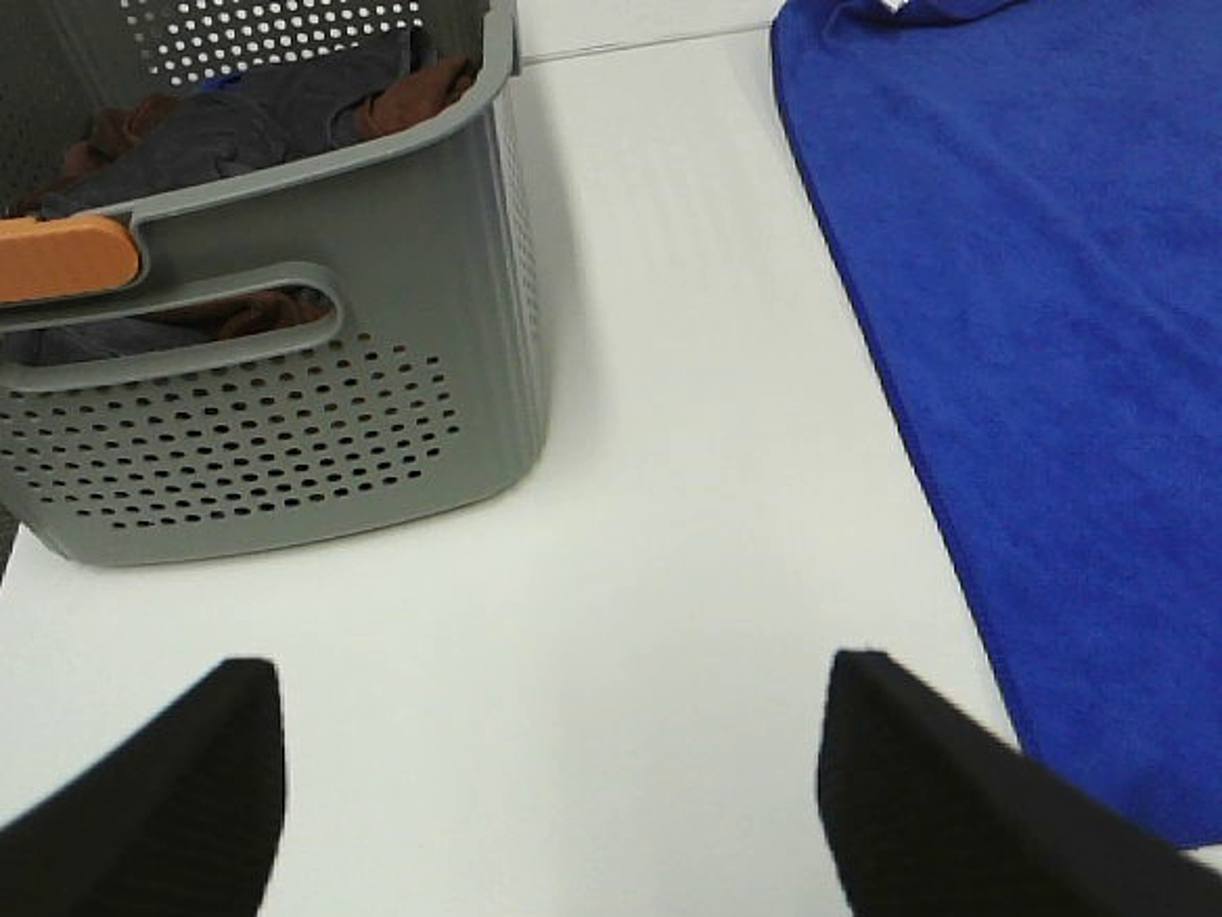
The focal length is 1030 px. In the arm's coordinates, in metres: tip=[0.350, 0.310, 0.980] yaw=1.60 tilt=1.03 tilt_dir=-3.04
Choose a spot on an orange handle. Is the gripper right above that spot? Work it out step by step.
Orange handle: at (9, 260)
Spot straight below the gripper: below the image
Offset right in the image ≈ -0.165 m
Offset up in the image ≈ 0.183 m
Image right, in the arm's axes = (cos(yaw), sin(yaw)) = (cos(1.60), sin(1.60)) = (-0.029, 1.000)
Image up, in the arm's axes = (-sin(yaw), cos(yaw)) = (-1.000, -0.029)
Move = offset right × image right + offset up × image up = -0.165 × (-0.029, 1.000) + 0.183 × (-1.000, -0.029) = (-0.178, -0.170) m
Goal = tip + move = (0.350, 0.310) + (-0.178, -0.170) = (0.172, 0.140) m
Length of the move = √((-0.178)² + (-0.170)²) = 0.246 m
Lined up (within 0.02 m)? 0.246 ≥ 0.02, so no
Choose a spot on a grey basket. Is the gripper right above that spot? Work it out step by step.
Grey basket: at (241, 419)
Spot straight below the gripper: below the image
Offset right in the image ≈ -0.129 m
Offset up in the image ≈ 0.197 m
Image right, in the arm's axes = (cos(yaw), sin(yaw)) = (cos(1.60), sin(1.60)) = (-0.029, 1.000)
Image up, in the arm's axes = (-sin(yaw), cos(yaw)) = (-1.000, -0.029)
Move = offset right × image right + offset up × image up = -0.129 × (-0.029, 1.000) + 0.197 × (-1.000, -0.029) = (-0.193, -0.135) m
Goal = tip + move = (0.350, 0.310) + (-0.193, -0.135) = (0.157, 0.175) m
Length of the move = √((-0.193)² + (-0.135)²) = 0.236 m
Lined up (within 0.02 m)? 0.236 ≥ 0.02, so no
